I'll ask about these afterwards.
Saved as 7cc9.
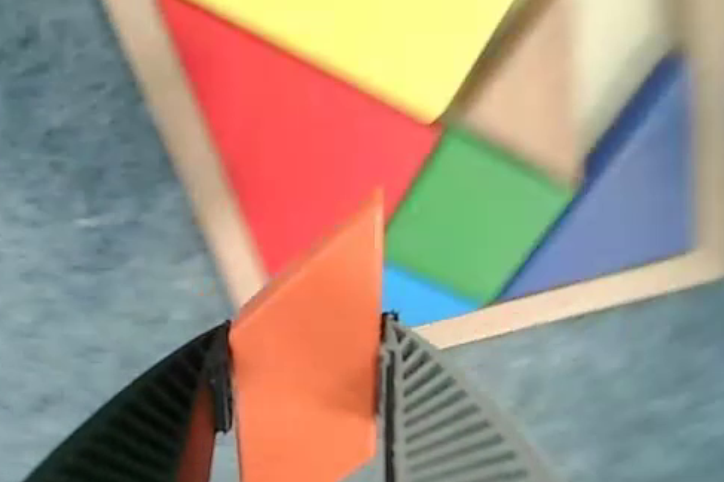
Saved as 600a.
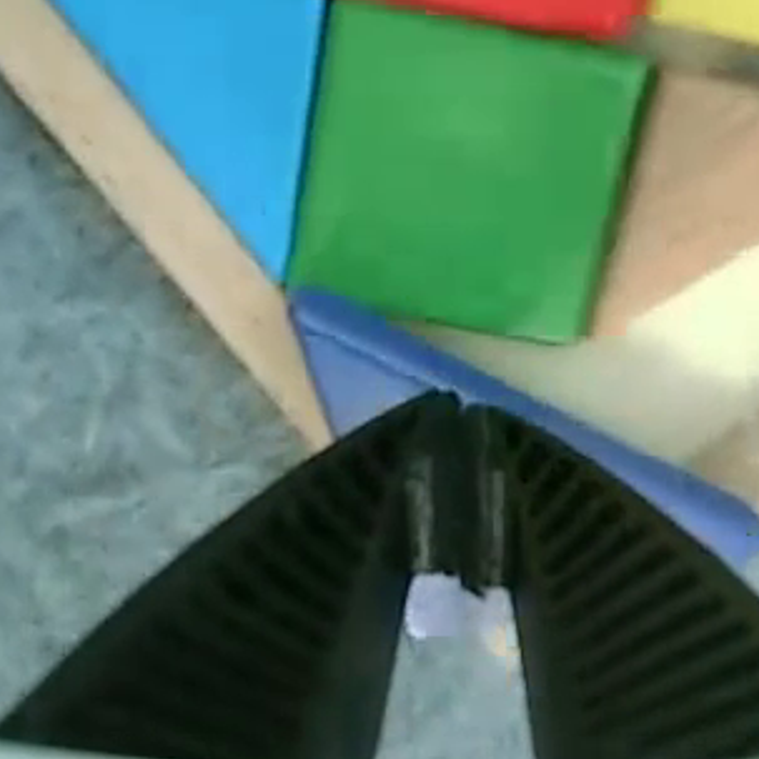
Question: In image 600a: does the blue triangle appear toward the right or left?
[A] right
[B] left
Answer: B

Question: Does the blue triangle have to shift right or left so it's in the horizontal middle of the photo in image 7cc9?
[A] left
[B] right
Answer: A

